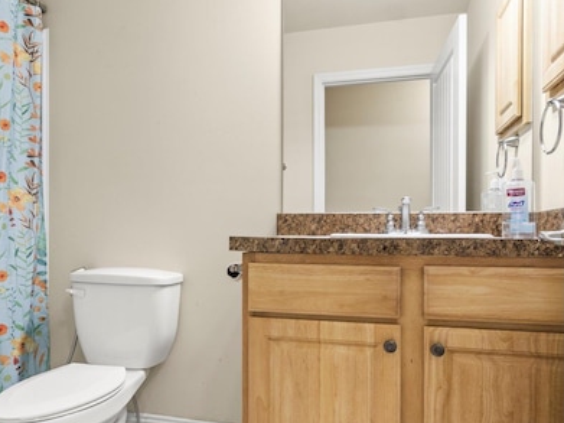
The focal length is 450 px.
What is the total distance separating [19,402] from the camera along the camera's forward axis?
1230mm

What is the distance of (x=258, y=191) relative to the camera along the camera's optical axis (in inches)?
70.1

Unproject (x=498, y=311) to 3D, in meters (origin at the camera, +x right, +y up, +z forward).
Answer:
(0.49, -0.23, 1.02)

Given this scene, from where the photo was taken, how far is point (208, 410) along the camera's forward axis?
179 centimetres

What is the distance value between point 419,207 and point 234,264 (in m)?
0.71

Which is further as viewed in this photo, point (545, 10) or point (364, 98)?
point (364, 98)

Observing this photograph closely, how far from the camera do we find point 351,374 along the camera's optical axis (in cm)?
108

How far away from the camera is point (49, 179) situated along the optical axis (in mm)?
2007

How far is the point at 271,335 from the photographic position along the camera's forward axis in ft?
3.73

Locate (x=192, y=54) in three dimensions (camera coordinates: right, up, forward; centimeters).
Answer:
(-37, 64, 187)

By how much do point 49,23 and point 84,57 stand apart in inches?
9.3

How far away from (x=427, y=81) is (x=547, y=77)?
437 mm

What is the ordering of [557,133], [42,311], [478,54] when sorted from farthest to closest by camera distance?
[42,311] → [478,54] → [557,133]

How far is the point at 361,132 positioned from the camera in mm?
1759

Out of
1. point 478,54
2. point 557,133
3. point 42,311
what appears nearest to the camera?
point 557,133

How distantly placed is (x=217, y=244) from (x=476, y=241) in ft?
3.44

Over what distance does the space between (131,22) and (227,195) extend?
861mm

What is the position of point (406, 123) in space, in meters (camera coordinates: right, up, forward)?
(0.46, 0.32, 1.72)

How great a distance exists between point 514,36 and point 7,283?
2.05 metres

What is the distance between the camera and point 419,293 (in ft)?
3.51

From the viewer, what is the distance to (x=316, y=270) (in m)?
1.12

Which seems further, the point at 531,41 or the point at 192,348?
the point at 192,348

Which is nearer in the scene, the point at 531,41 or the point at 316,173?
the point at 531,41
